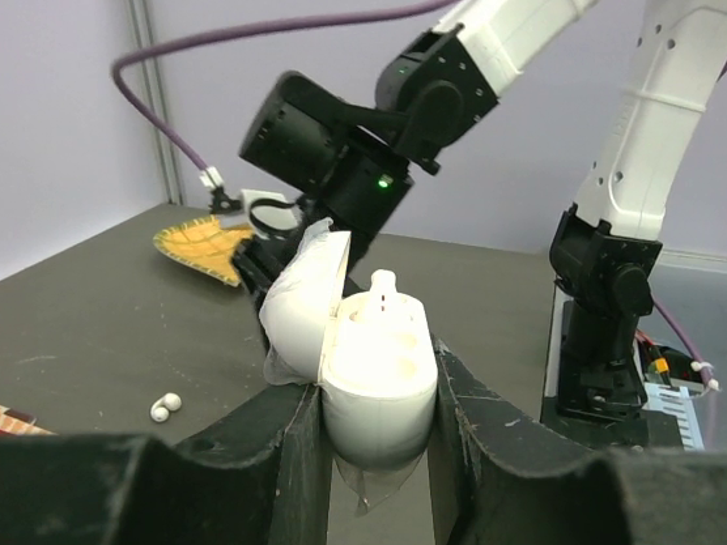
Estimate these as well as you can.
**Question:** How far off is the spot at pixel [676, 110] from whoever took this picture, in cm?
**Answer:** ~37.8 centimetres

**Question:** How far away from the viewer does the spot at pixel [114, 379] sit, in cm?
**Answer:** ~50.5 centimetres

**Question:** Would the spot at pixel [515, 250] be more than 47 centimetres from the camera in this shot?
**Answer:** yes

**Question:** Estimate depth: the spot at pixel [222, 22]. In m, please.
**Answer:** ~0.837 metres

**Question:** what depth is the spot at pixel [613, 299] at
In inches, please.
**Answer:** ~16.9 inches

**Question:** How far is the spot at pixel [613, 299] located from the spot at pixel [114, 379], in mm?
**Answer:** ~473 millimetres

